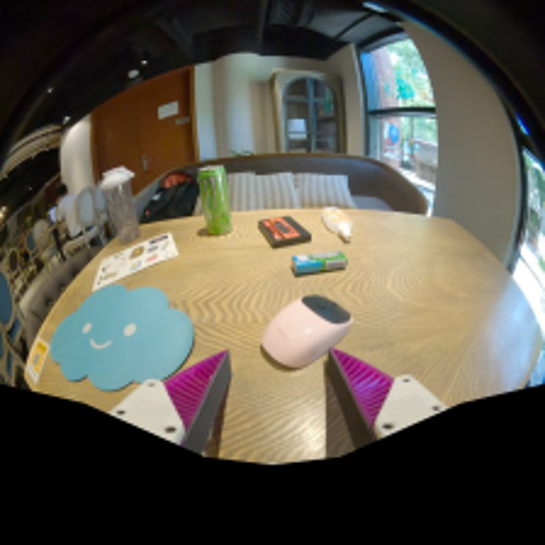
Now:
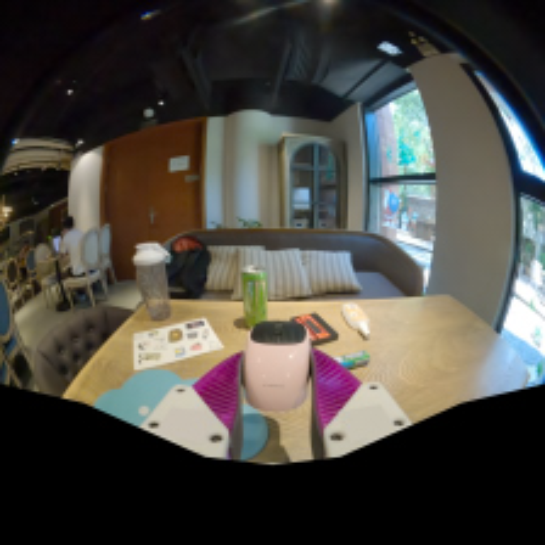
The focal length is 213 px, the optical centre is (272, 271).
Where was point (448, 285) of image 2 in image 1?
[453, 219]
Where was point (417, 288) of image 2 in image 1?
[419, 214]
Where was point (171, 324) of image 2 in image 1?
[137, 244]
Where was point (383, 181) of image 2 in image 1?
[382, 113]
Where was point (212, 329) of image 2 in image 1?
[174, 241]
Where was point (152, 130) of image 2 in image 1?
[138, 86]
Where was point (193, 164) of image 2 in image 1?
[183, 108]
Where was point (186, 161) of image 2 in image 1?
[175, 107]
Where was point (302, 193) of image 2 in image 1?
[297, 123]
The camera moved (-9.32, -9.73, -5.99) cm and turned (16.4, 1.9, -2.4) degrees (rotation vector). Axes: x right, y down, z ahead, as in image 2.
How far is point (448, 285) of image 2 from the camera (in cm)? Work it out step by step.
In image 1: (453, 219)
Lens distortion: too large to triangulate
Estimated depth ≈ 104.5 cm
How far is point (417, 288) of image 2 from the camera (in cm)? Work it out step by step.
In image 1: (419, 214)
Lens distortion: too large to triangulate
Estimated depth ≈ 105.8 cm
